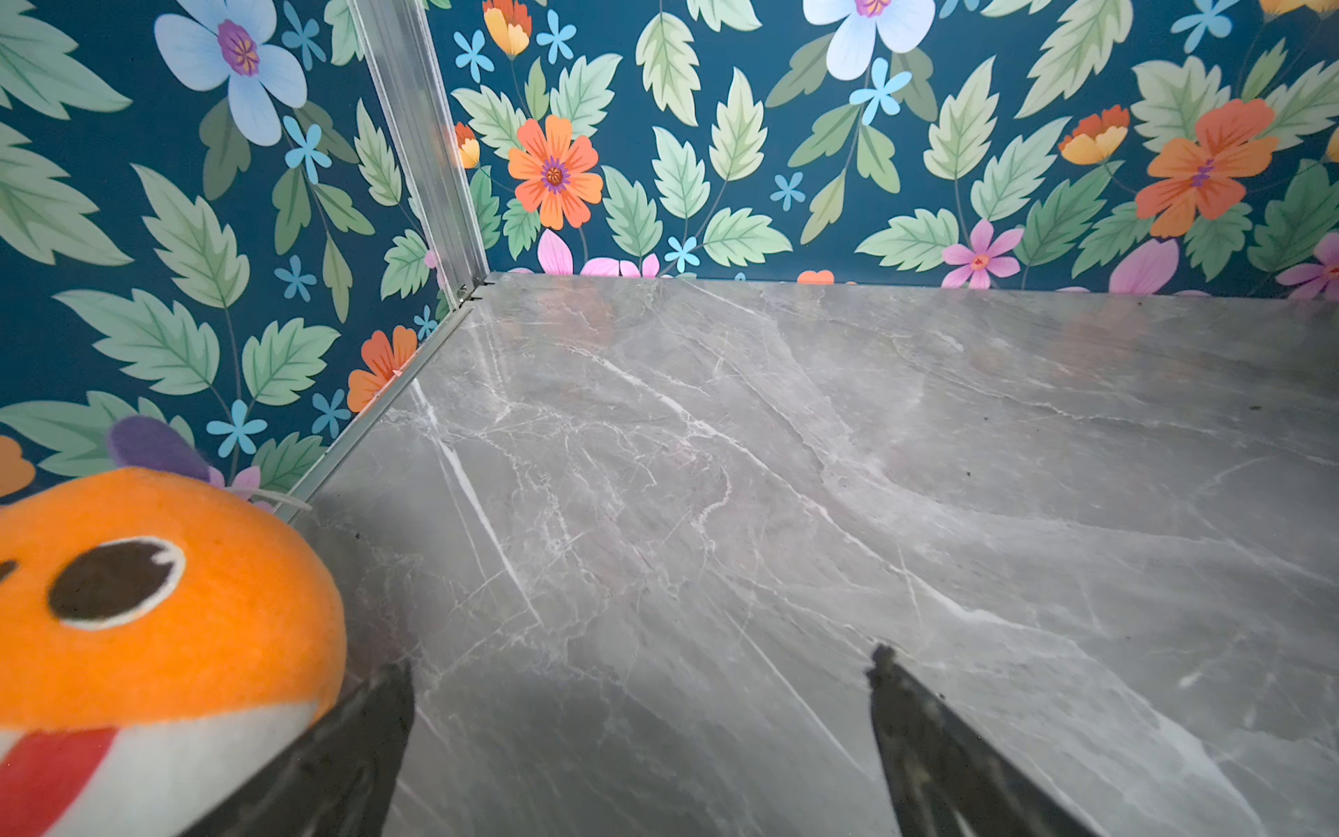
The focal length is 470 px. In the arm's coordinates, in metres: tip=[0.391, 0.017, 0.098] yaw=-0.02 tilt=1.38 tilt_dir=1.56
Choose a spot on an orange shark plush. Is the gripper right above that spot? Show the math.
Orange shark plush: pixel (174, 612)
Spot straight below the gripper: (659, 821)
Offset right in the picture ~ -0.116 m
Offset up in the picture ~ 0.019 m
Picture right, in the arm's axes = (cos(yaw), sin(yaw)) = (cos(-0.02), sin(-0.02)) = (1.000, -0.020)
Picture up, in the arm's axes = (-sin(yaw), cos(yaw)) = (0.020, 1.000)
Move = offset right * picture right + offset up * picture up = -0.116 * (1.000, -0.020) + 0.019 * (0.020, 1.000) = (-0.116, 0.021) m
New position = tip + move = (0.391, 0.017) + (-0.116, 0.021) = (0.275, 0.038) m
Length of the move = sqrt((-0.116)**2 + 0.021**2) = 0.118 m
Lined up (within 0.02 m)? 0.118 >= 0.02, so no
